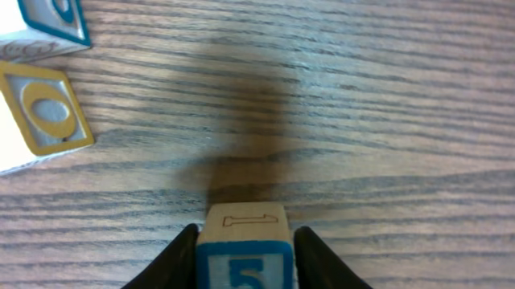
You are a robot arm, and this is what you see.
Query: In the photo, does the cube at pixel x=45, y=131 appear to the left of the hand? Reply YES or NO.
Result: YES
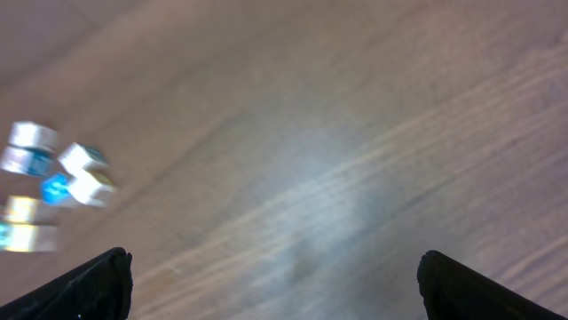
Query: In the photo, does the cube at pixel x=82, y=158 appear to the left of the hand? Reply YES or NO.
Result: YES
